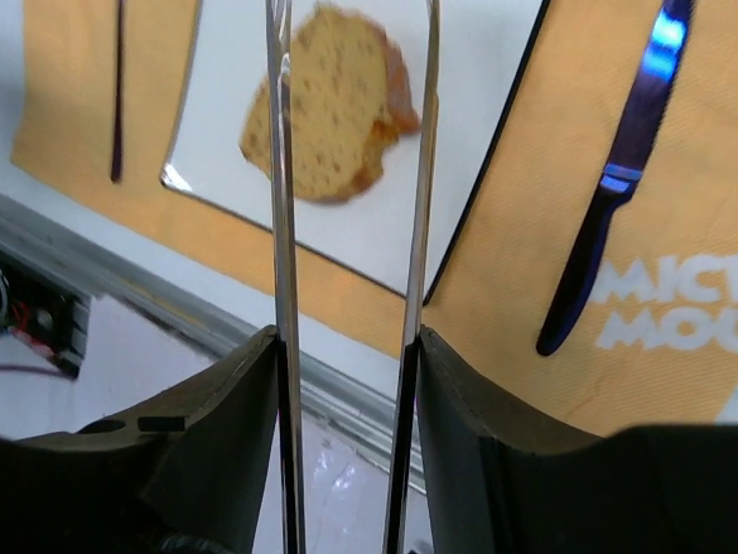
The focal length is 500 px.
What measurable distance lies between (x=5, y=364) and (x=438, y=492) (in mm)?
634

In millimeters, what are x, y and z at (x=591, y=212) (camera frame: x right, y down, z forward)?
(120, -35, 267)

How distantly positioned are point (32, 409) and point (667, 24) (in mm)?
676

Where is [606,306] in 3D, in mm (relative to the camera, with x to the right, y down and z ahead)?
(133, 16, 276)

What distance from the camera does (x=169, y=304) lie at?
428mm

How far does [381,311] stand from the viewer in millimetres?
335

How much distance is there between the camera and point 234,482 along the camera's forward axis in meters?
0.09

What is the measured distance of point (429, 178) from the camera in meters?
0.28

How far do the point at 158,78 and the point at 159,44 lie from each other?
2.3cm

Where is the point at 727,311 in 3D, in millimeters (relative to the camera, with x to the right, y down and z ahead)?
(185, 18, 252)

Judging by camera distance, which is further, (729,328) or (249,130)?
(249,130)

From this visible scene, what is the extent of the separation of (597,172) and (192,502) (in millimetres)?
256

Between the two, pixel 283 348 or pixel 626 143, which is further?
pixel 626 143

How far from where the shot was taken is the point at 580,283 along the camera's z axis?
27.8 centimetres

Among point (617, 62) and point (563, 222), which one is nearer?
point (617, 62)

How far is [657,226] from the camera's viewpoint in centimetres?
25.5

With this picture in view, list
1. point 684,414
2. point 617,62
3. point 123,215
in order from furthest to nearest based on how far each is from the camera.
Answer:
point 123,215 → point 684,414 → point 617,62

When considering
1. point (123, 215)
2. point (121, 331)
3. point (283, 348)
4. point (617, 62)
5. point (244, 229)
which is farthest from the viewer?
point (121, 331)

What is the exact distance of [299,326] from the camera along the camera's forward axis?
1.216 feet

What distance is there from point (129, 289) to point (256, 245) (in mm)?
160

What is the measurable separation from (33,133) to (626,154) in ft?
1.56

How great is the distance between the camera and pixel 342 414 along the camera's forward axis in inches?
14.83

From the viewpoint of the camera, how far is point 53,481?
0.150ft
